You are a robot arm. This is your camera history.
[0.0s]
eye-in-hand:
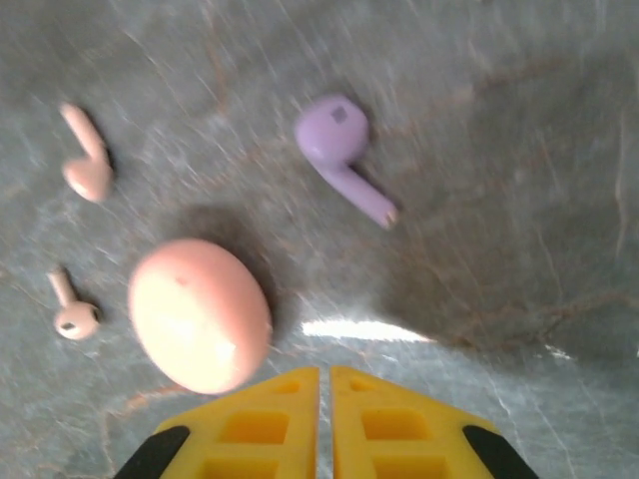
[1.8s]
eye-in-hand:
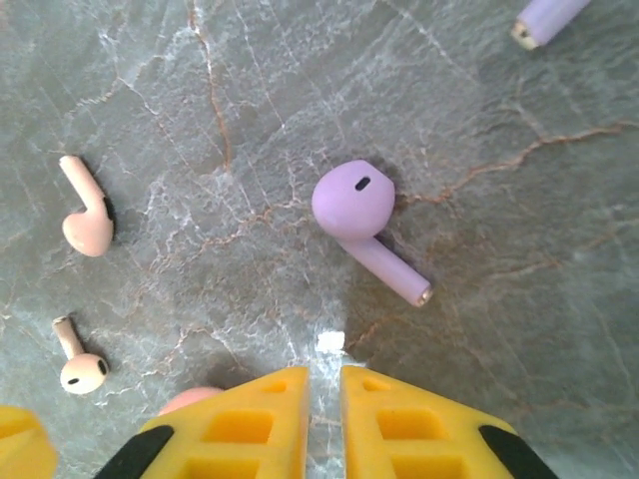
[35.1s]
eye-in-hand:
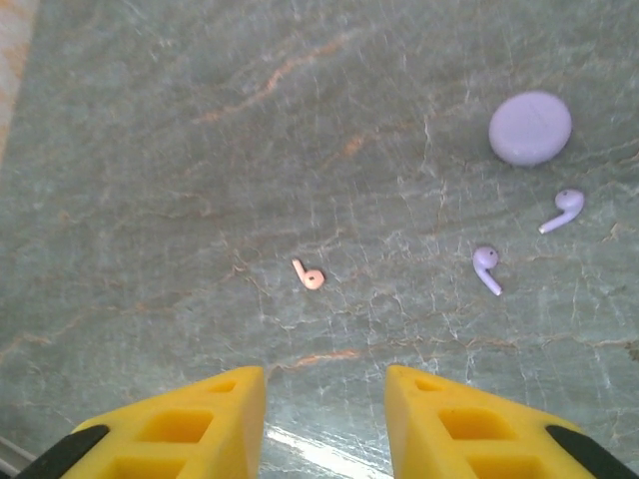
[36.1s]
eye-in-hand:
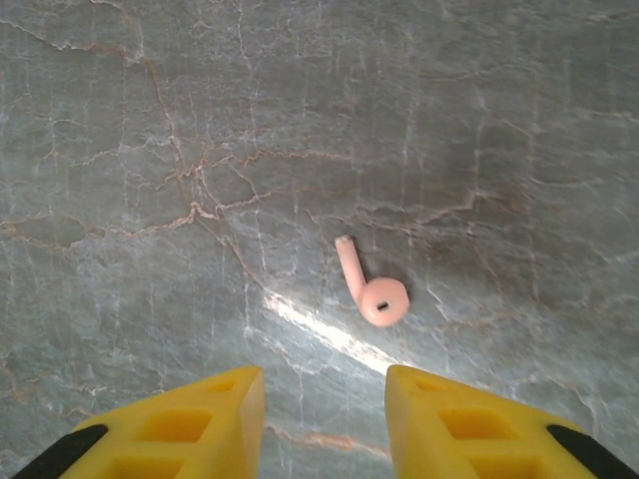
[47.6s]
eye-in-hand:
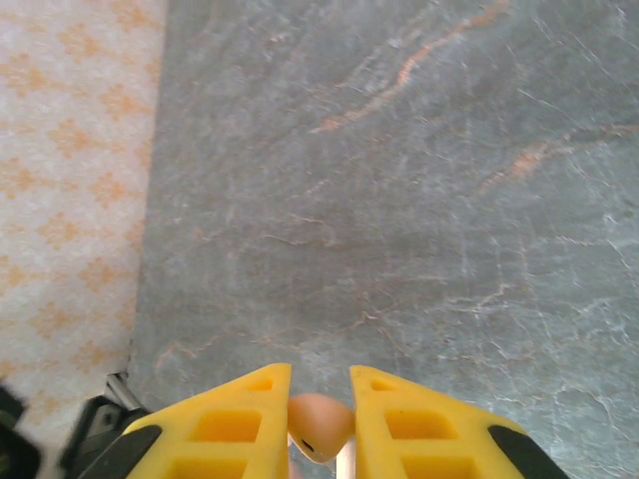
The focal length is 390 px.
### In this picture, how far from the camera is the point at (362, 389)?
~3.0 inches

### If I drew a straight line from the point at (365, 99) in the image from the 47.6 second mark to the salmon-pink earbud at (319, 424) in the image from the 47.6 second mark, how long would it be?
~10.7 inches

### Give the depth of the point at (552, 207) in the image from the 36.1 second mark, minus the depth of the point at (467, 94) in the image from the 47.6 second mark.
-5.5 inches

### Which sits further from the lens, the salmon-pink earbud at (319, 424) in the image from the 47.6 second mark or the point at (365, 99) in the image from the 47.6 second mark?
the point at (365, 99) in the image from the 47.6 second mark

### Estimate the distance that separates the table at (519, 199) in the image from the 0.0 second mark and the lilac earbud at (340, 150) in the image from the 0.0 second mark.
~1.6 inches

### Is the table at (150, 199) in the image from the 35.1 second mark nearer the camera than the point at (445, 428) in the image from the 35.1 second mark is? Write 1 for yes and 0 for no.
0

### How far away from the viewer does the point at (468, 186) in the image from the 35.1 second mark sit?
~11.2 inches

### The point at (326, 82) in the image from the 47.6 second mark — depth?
~13.4 inches

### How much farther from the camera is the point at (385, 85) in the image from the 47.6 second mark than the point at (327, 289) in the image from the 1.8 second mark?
7.9 inches

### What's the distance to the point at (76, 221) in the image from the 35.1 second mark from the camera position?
~18.3 inches

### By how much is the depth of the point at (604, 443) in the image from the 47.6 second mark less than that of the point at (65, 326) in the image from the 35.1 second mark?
10.0 inches

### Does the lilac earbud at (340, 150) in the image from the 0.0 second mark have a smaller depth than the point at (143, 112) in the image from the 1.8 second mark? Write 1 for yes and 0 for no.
1

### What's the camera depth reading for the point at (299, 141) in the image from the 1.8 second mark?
~3.5 inches

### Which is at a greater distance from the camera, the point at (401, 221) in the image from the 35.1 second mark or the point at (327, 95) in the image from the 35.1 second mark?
the point at (327, 95) in the image from the 35.1 second mark

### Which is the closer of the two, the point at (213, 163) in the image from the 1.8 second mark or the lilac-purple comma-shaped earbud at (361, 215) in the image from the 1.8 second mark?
the lilac-purple comma-shaped earbud at (361, 215) in the image from the 1.8 second mark

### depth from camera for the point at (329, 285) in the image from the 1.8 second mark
~3.8 inches

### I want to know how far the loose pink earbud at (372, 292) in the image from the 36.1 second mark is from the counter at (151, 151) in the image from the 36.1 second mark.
~4.3 inches

